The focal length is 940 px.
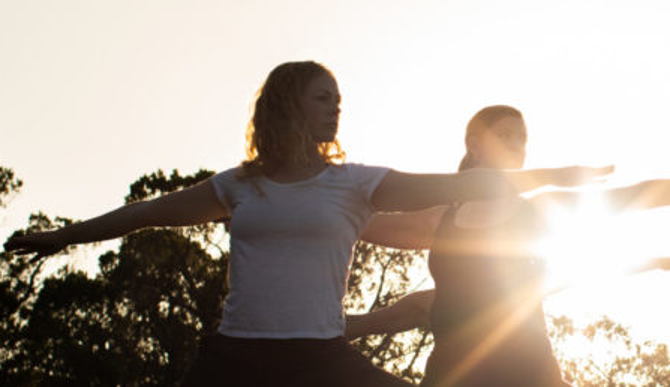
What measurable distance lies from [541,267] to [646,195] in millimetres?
1002

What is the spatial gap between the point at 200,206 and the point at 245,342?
597 millimetres

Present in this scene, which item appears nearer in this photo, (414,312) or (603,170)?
(603,170)

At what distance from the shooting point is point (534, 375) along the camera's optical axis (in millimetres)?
3926

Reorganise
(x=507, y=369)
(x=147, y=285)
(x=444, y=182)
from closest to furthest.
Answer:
(x=444, y=182), (x=507, y=369), (x=147, y=285)

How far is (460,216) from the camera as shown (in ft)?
14.0

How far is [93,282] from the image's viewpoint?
94.2 feet

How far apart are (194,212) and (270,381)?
0.74m

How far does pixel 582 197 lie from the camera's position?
3531 mm

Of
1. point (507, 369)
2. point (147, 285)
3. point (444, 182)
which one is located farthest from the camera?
point (147, 285)

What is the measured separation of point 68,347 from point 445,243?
26040mm

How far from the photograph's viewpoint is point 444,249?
4.25m

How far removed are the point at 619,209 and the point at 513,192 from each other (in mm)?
510

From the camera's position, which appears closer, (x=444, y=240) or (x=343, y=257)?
(x=343, y=257)

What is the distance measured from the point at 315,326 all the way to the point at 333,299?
0.39 feet

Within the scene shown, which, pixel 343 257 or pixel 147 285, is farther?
pixel 147 285

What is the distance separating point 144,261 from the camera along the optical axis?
26.8 meters

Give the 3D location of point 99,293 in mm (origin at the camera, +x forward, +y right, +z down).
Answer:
(28388, -6962, 2952)

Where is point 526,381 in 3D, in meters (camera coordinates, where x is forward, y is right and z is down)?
(3.92, 0.80, 0.79)

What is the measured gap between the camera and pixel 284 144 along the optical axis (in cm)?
332

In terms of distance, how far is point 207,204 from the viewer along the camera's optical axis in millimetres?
3420

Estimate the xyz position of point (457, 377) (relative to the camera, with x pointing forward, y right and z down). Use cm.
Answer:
(402, 52, 78)

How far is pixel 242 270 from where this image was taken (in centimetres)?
316
